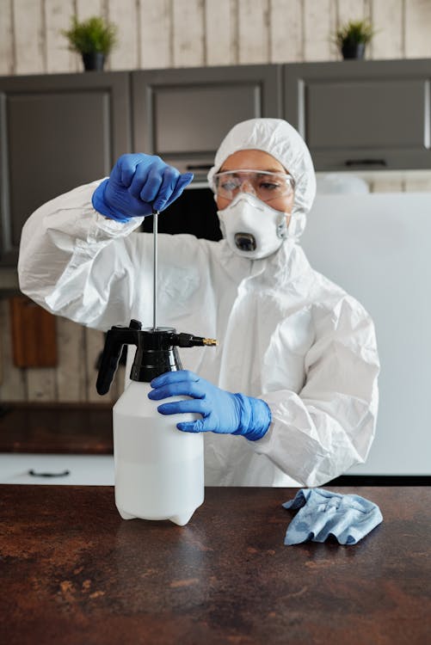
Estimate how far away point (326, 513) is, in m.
0.854
